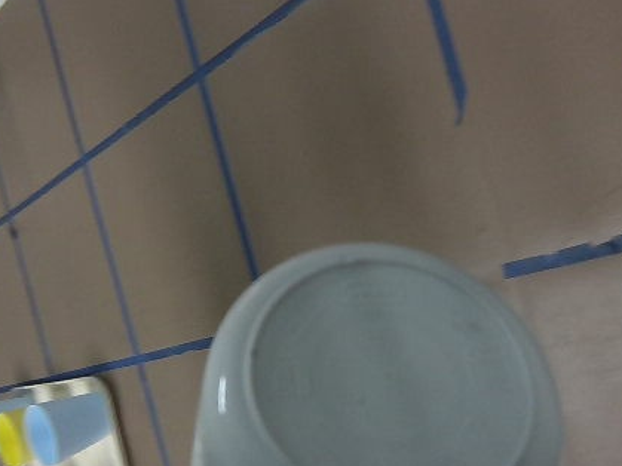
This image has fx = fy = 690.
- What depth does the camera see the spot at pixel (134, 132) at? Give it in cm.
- Looks like 71.7cm.
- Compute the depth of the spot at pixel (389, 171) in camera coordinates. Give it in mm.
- Somewhere near 501mm.
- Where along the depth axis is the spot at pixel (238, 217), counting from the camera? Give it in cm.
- It's roughly 62.4cm from the lens.
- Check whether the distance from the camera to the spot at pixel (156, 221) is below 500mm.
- No
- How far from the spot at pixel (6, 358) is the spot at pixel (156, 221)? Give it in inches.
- I'd say 19.8in.
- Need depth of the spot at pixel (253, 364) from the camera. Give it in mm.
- 113mm.
